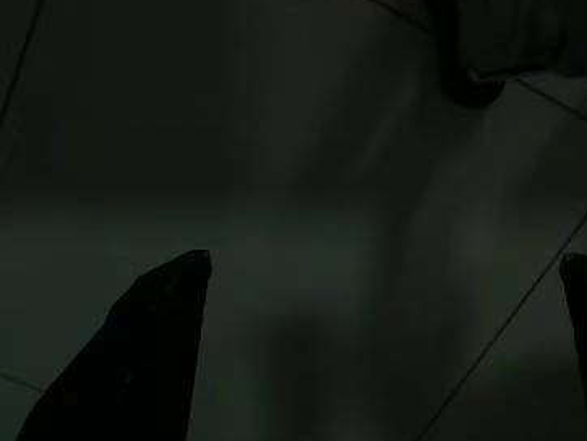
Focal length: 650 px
Input: How far does the point at [440, 213] lie from the point of view of this shot in cm?
Output: 60.7 centimetres
Input: How far away does the point at [424, 244] sit from the point where this was shot in cm?
Output: 62.0 centimetres
Input: depth of the point at [581, 224]
(in cm)
Output: 61.3 centimetres
Input: Compute the norm of the vector from the point at [127, 373] to the point at [424, 244]. (in cm)
Output: 56.1 centimetres
Input: I need to know: is the point at [34, 114] over 40 centimetres from the camera? Write 1 for yes and 0 for no.
Output: 1
Input: What distance separates the point at [34, 114] from the point at [581, 224] in cm?
Output: 51.5 centimetres
Input: What's the distance from my viewpoint to the point at [127, 373] in cm?
Output: 7.8 centimetres
